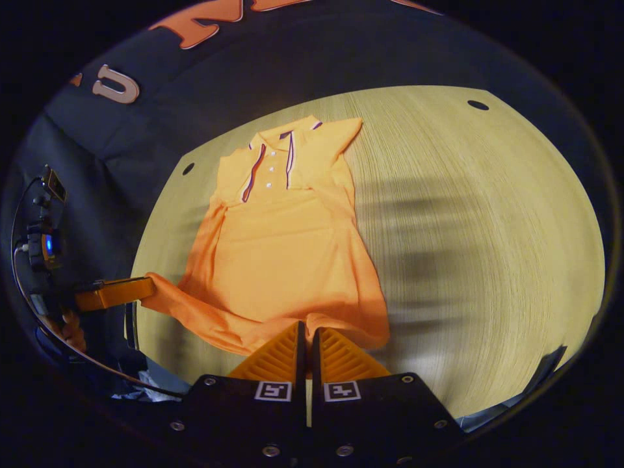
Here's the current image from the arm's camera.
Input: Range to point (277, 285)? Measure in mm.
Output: Its depth is about 236mm.
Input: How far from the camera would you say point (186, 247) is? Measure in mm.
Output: About 344mm.
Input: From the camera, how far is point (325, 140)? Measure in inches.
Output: 12.8in from the camera.
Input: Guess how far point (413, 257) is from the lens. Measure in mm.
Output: Close to 195mm.
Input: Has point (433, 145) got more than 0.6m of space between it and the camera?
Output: no
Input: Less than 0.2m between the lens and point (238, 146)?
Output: no
